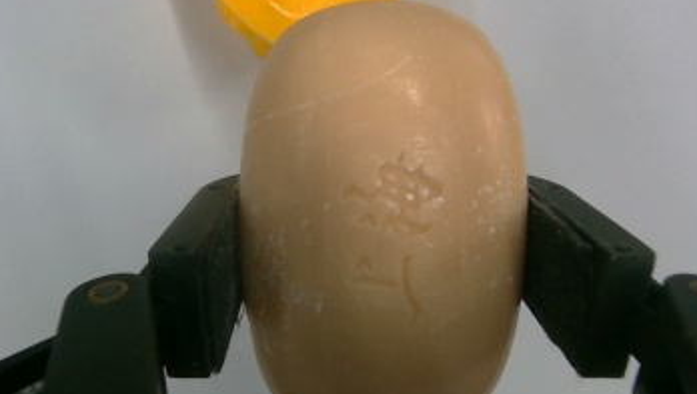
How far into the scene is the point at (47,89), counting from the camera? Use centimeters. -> Roughly 17.2 centimeters.
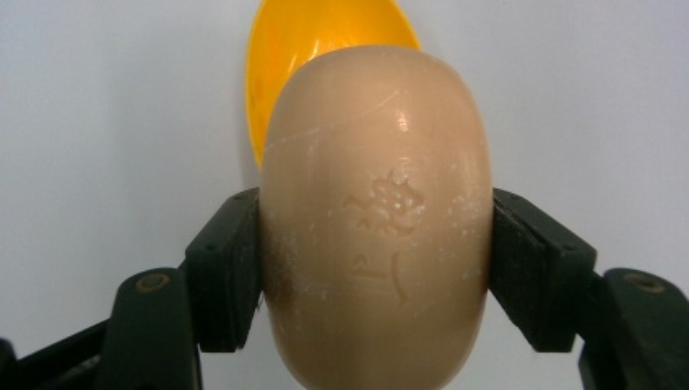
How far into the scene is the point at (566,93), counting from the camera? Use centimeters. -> Roughly 20.7 centimeters.
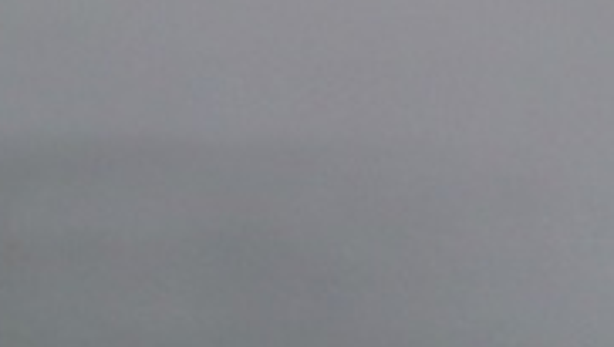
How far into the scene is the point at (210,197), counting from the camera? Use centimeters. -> Roughly 16.4 centimeters.
